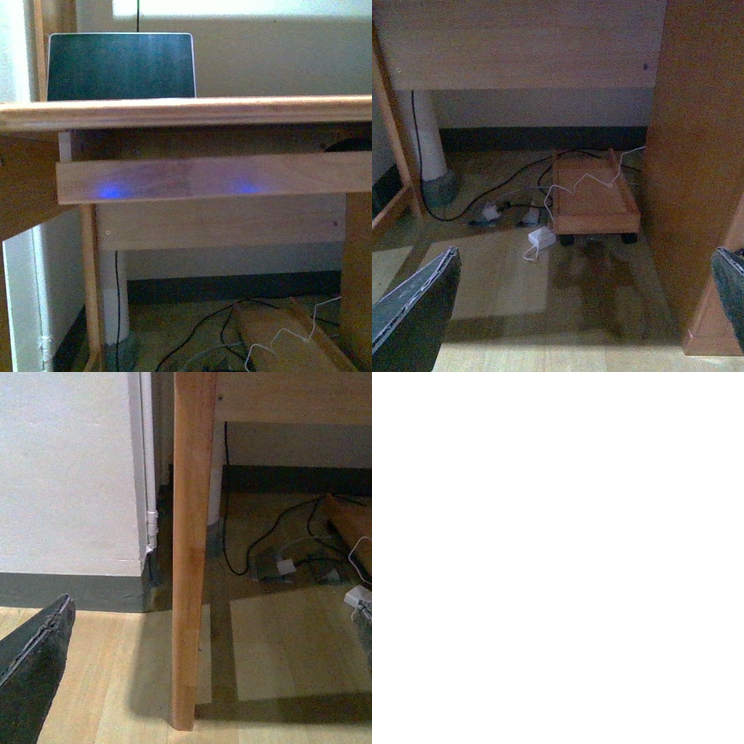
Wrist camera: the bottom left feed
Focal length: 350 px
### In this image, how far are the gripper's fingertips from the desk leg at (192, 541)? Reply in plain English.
Straight-line range from the fingertips to the desk leg at (192, 541): 32.1 centimetres.

